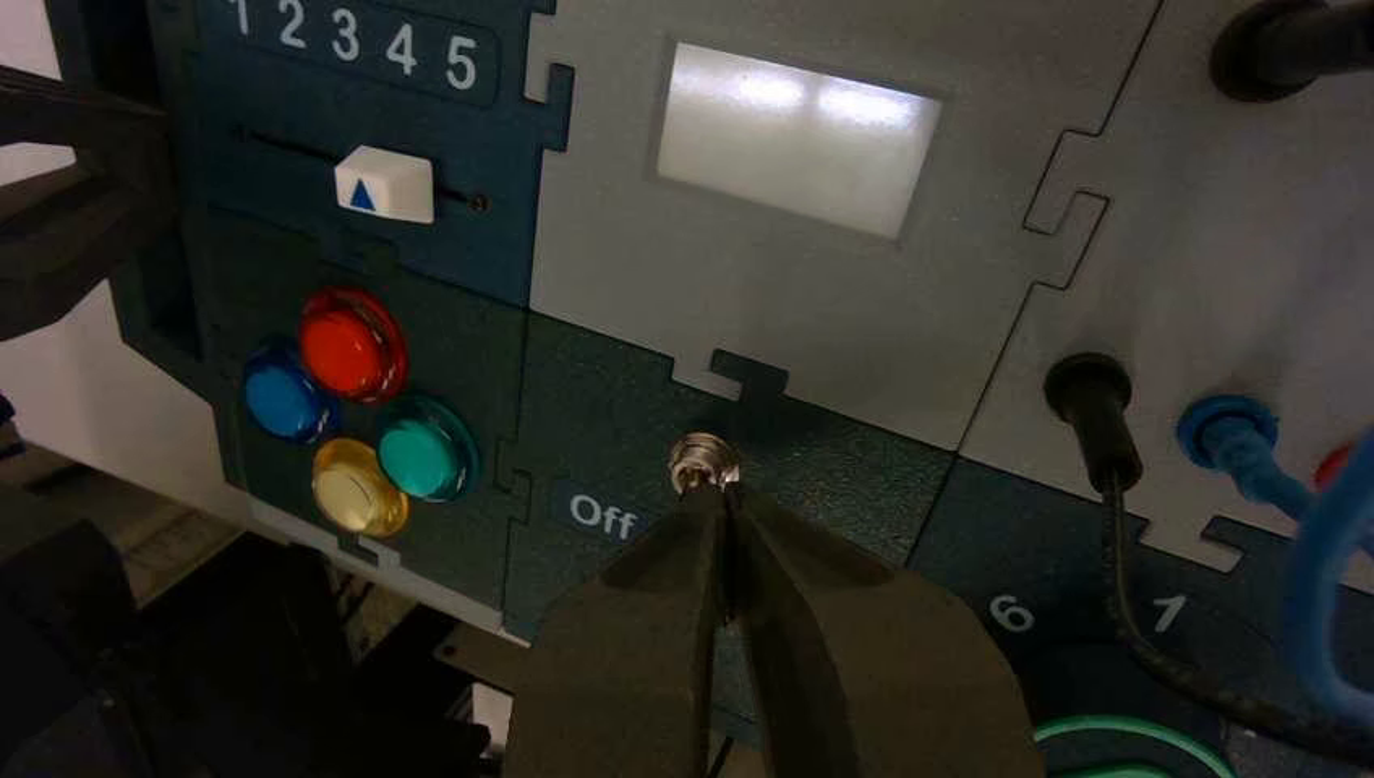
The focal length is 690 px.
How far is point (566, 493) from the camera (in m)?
0.185
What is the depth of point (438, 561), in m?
0.214
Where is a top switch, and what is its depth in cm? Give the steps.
Location: (705, 462)
Edge pixels: (667, 468), (734, 454)
Size in the image = √((734 - 667)² + (468 - 454)²) = 68 px
Real size ≈ 1.6 cm
Depth = focal length × real size / size in the image = 690 × 1.6 / 68 = 16.2 cm
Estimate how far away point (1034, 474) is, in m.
0.138
